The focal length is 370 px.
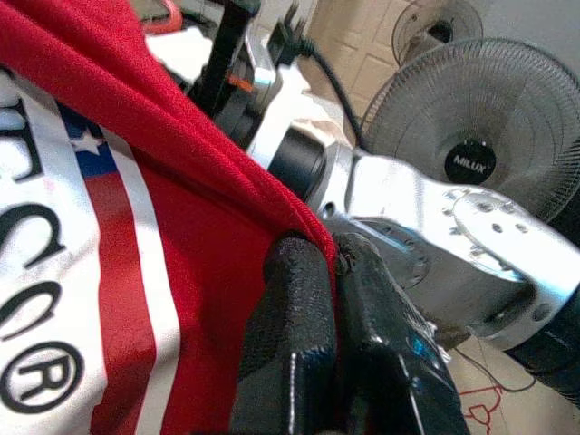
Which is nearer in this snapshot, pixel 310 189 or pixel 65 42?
pixel 65 42

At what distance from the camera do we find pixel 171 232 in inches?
4.33

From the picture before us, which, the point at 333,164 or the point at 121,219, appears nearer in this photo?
the point at 121,219

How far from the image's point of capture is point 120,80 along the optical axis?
0.086m

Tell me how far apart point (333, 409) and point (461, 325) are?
0.439ft

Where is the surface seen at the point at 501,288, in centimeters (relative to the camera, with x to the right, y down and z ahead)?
(8.7, 3.0, 15.3)

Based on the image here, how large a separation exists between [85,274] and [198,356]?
42 mm

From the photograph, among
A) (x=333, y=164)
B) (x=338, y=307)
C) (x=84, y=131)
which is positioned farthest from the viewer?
(x=333, y=164)

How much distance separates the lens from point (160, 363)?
109 mm

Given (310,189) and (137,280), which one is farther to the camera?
(310,189)

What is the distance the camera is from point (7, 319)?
95 millimetres

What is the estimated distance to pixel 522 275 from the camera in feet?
0.489

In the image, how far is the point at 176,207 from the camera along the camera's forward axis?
10.8 cm

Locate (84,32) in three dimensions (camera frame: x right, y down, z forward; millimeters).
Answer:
(-46, -41, 81)

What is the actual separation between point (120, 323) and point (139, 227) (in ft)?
0.092

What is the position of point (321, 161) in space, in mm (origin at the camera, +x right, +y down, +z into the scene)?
(12, -24, 156)

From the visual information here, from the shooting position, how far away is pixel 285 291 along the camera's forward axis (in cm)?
6.6

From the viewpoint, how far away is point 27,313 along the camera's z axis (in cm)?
9.7

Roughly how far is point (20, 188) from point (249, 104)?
8.7cm

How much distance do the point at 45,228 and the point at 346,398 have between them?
0.090 metres

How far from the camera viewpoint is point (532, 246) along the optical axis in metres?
0.156

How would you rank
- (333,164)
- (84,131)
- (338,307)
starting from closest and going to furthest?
(338,307)
(84,131)
(333,164)

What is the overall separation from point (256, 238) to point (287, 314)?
0.140ft
